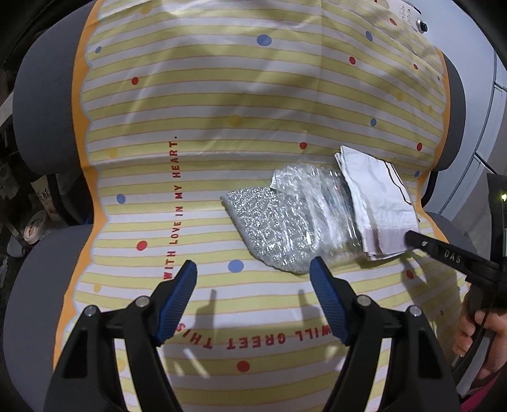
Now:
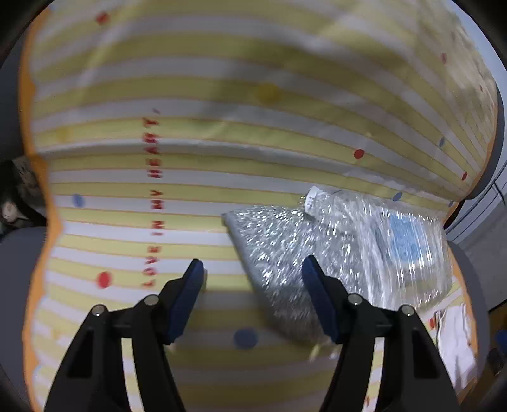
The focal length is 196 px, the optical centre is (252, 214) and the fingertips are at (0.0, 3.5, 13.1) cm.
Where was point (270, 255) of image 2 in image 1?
[254, 219]
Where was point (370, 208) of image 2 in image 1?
[318, 179]
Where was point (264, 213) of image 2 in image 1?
[246, 193]
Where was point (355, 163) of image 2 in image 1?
[302, 152]
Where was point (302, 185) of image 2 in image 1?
[268, 173]
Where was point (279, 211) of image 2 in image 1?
[255, 190]
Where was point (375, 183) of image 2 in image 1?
[325, 164]
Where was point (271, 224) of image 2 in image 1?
[252, 199]
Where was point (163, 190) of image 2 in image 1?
[181, 185]
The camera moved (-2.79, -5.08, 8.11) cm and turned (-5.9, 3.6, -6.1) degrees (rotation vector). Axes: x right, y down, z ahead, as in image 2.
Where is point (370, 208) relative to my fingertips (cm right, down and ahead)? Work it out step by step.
Same point in image 1: (318, 179)
Lens distortion: too large to triangulate
Estimated depth ≈ 15.2 cm
Right of the camera ≈ 10.5 cm
Down from the camera ≈ -0.5 cm
From the fingertips = (right, down, depth) − fingertips = (10.5, -0.5, 15.2) − (0.0, 3.5, 13.1) = (10.5, -4.0, 2.1) cm
If I closed now, would that point be between the fingertips? no
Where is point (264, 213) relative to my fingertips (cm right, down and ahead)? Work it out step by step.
Same point in image 1: (246, 193)
Lens distortion: small
With the camera's turn undone = (246, 193) rotated by (5.9, -3.6, 6.1) degrees = (237, 171)
Disparity in y = 171 − 213 = -42 px
Pixels from centre = 171 − 214 = -43 px
Depth = (focal length × move down − pixels from centre × move ahead) ÷ disparity = (196 × (-5.08) − (-43) × 8.11) ÷ (-42) = (-995.68 − (-348.73)) ÷ (-42) = -646.95 ÷ (-42) = 15.4 cm
Right of the camera = (x − centre x) × depth ÷ focal length = (264 − 252) × 15.4 ÷ 196 = 0.9 cm
Down from the camera = (y − centre y) × depth ÷ focal length = (213 − 214) × 15.4 ÷ 196 = -0.1 cm
From the fingertips = (right, down, depth) − fingertips = (0.9, -0.1, 15.4) − (0.0, 3.5, 13.1) = (0.9, -3.6, 2.3) cm
If I closed now, would that point be between the fingertips? no
